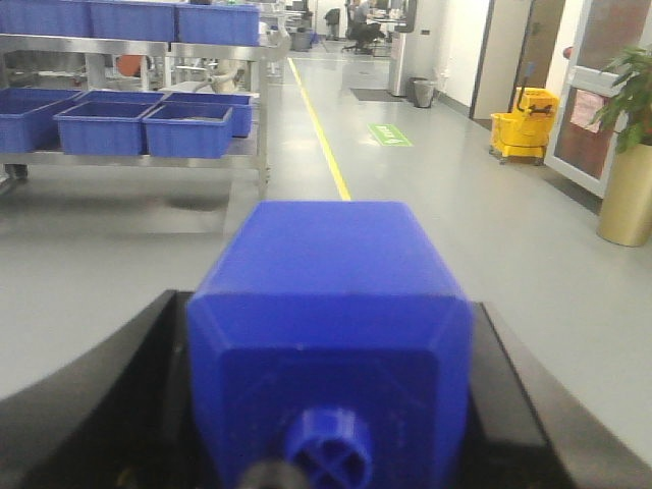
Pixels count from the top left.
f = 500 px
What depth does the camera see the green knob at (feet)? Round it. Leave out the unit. green knob not found
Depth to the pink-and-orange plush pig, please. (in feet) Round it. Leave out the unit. not in the image
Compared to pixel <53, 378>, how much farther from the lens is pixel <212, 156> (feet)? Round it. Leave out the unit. 7
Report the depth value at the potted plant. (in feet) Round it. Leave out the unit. 8
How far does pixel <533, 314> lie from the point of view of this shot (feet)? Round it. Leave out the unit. 6
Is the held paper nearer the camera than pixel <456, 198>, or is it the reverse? no held paper in view
